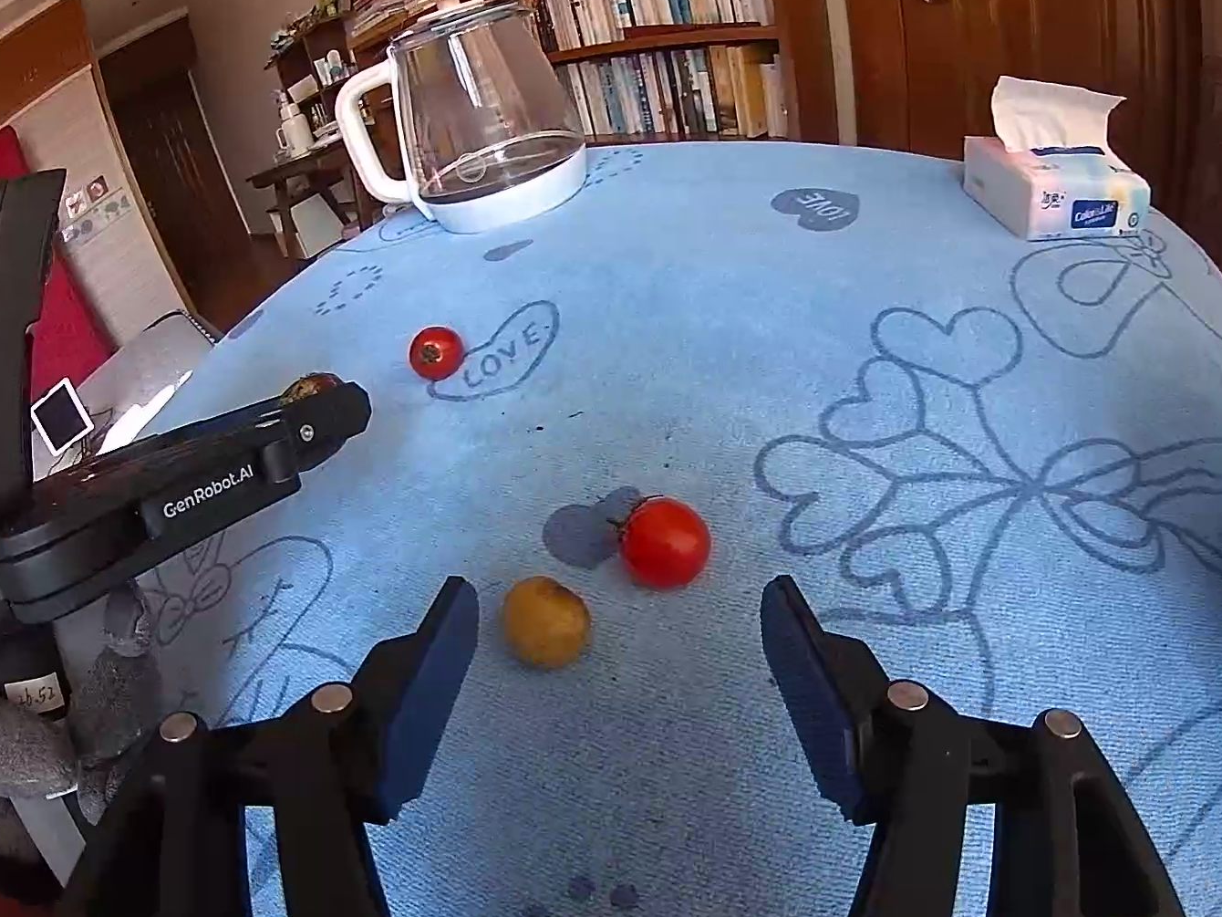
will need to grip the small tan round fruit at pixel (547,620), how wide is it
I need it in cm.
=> 2.7 cm
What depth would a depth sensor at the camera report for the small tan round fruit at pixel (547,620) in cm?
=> 15.1 cm
